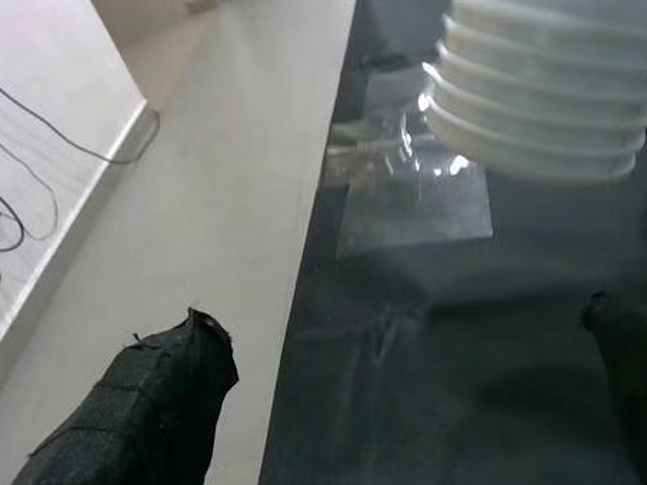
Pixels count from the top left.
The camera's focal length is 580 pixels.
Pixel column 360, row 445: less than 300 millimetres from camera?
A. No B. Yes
B
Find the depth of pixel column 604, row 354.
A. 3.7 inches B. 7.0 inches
A
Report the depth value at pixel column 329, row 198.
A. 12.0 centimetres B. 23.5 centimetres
B
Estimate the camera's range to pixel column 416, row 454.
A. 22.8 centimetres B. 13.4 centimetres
B
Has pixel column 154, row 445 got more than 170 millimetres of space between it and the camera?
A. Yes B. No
B
